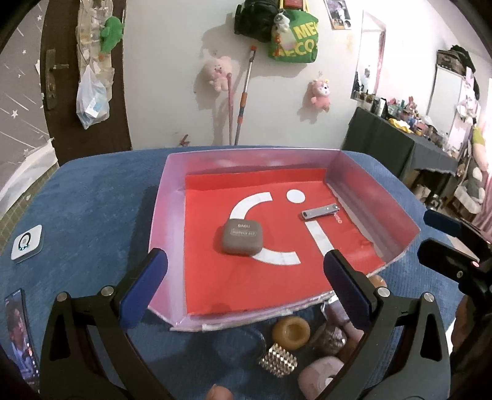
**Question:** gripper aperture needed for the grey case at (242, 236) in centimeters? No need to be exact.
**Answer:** 5

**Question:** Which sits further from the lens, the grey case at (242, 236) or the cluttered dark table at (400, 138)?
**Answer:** cluttered dark table

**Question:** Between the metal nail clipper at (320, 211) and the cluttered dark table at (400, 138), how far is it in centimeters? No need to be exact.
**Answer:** 116

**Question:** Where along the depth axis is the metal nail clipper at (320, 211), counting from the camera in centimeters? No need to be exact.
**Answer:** 28

